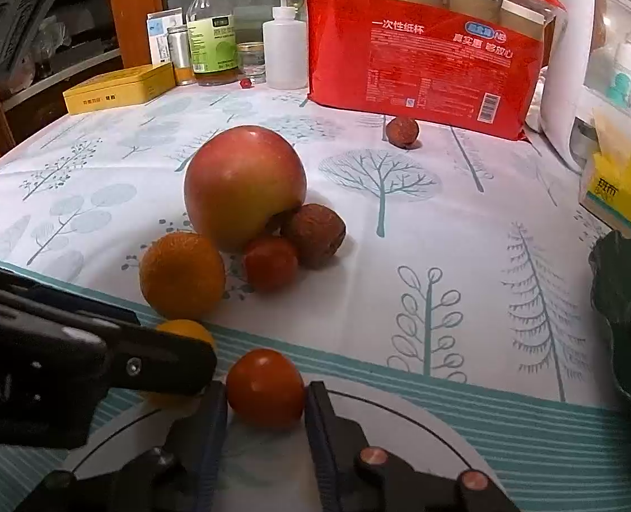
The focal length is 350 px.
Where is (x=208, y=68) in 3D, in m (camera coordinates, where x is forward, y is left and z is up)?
(0.462, 0.155, 0.301)

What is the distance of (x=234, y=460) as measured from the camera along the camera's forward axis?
0.349 feet

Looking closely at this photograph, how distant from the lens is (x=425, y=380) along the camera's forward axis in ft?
0.450

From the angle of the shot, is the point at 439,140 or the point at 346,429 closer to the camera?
the point at 346,429

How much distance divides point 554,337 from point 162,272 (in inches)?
8.17

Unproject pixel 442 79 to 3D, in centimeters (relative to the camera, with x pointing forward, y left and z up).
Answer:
(33.7, -15.0, 20.5)

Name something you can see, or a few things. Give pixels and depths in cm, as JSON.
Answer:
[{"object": "red tomato", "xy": [265, 388], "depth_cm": 10.6}]

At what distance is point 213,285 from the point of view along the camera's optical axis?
0.462 feet

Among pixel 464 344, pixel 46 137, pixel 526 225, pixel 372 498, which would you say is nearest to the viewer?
pixel 372 498

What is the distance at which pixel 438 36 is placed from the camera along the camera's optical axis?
0.299 m

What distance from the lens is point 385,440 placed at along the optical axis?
116mm

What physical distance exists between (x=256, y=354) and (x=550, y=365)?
152 millimetres

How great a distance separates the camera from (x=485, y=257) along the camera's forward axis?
0.662 ft

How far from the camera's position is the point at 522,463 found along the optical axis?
0.352ft

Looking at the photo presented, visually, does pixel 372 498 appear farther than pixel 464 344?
No

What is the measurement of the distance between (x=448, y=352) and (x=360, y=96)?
320 millimetres

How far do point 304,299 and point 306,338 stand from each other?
0.075 ft

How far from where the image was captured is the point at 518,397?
0.429ft
